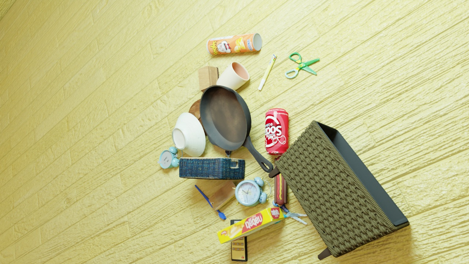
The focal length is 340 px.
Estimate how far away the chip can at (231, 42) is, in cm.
124.9
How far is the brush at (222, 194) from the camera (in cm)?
116.9
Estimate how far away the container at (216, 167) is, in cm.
115.3
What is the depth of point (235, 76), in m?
1.181
